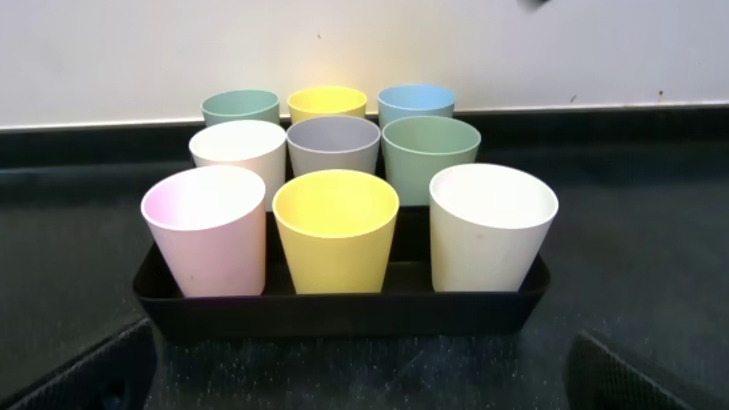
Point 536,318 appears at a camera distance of 304 millimetres.
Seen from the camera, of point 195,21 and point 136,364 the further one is point 195,21.
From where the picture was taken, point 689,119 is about 526 millimetres away.
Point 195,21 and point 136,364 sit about 424 millimetres from each other.
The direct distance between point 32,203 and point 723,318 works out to 611 millimetres.
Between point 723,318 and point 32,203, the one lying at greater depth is point 32,203.
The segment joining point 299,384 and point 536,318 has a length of 168 millimetres.
